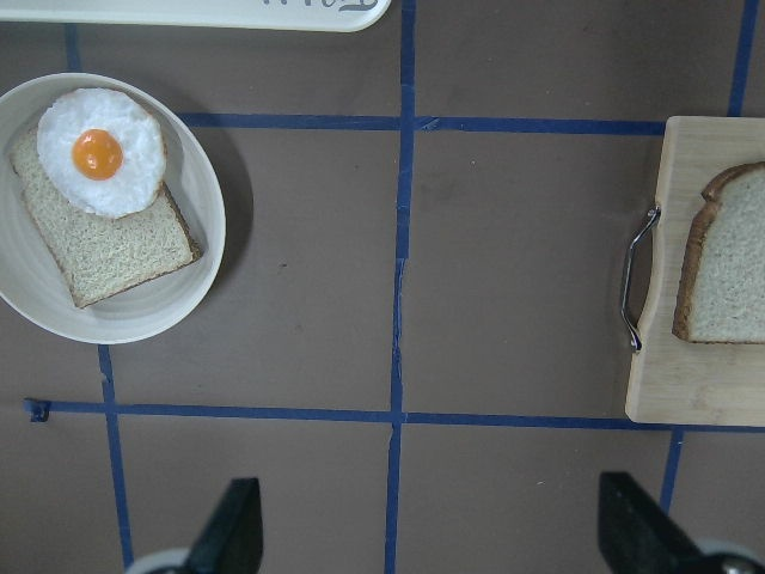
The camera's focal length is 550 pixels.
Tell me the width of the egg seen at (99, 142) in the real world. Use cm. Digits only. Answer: 9.5
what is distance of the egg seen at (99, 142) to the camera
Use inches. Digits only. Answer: 15.2
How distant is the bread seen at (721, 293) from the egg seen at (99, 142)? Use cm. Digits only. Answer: 46.3
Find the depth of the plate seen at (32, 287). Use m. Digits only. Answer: 0.434
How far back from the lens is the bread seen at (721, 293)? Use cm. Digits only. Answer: 41.0
